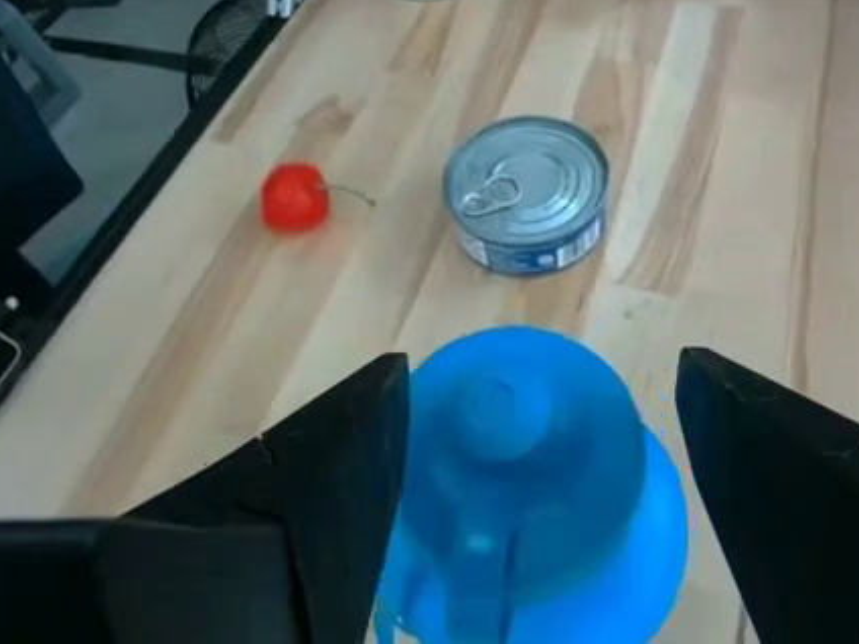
Shift needed to aim at the blue bottle, excluding any forward motion?

0.004 m left; 0.024 m down.

How far is it from the fingertips to the small can?

0.242 m.

Estimate depth: the blue bottle.

0.106 m.

